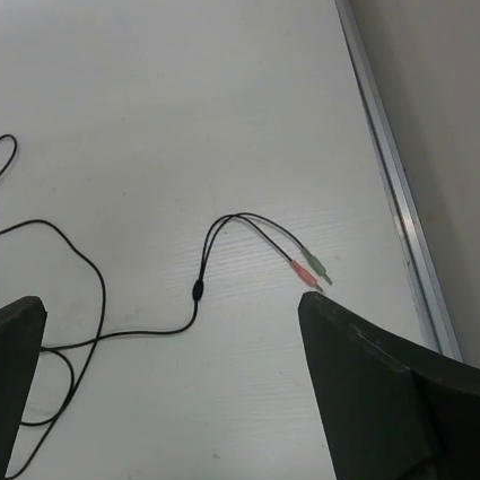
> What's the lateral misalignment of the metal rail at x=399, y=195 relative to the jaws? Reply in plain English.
With respect to the gripper tips, the lateral displacement of the metal rail at x=399, y=195 is 9.3 inches right.
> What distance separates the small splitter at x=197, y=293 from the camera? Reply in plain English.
The camera's distance to the small splitter at x=197, y=293 comes out to 18.5 inches.
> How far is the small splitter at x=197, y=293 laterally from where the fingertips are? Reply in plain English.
The lateral shift required before the jaws line up with the small splitter at x=197, y=293 is 0.7 inches right.
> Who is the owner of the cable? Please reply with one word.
Unknown
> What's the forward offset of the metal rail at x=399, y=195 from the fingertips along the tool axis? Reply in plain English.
Moving straight along its axis, the tool tip reaches the level of the metal rail at x=399, y=195 after 10.5 inches.
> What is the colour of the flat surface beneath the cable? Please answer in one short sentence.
The surface is white or pale grey.
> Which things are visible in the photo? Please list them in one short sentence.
A black cable with two coloured plugs, a pale surface, a metal edge strip and two dark gripper fingers are visible.
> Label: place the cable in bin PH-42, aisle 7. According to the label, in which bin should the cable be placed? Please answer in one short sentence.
The cable should be placed in bin PH-42.
